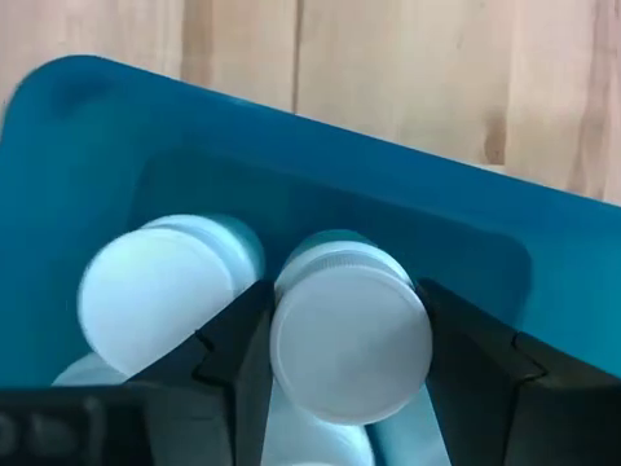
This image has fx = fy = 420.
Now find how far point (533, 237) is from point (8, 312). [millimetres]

approximately 185mm

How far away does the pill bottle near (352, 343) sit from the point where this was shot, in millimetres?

approximately 88mm

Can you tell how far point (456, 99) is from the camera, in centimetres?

approximately 17.0cm

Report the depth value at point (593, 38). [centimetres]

approximately 17.2cm

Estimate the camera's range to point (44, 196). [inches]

approximately 4.5in

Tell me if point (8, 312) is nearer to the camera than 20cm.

yes

